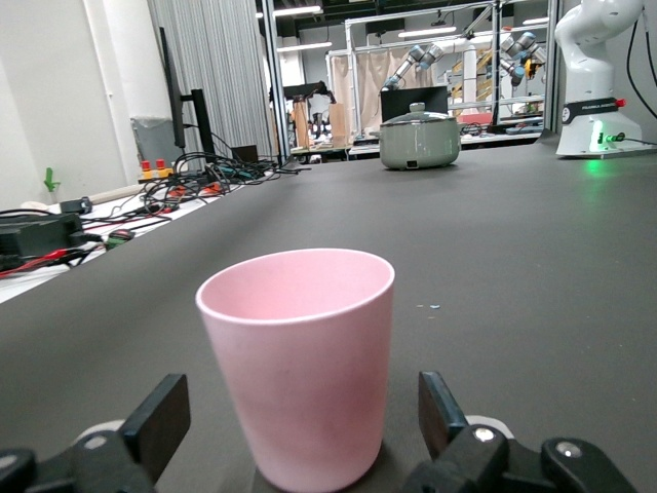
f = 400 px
At which pixel can you see the cup, and how far away, in inches?
x=299, y=359, 4.9 inches
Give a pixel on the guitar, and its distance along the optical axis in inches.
I'd need a view that shows the guitar, and this one doesn't.
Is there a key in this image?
No
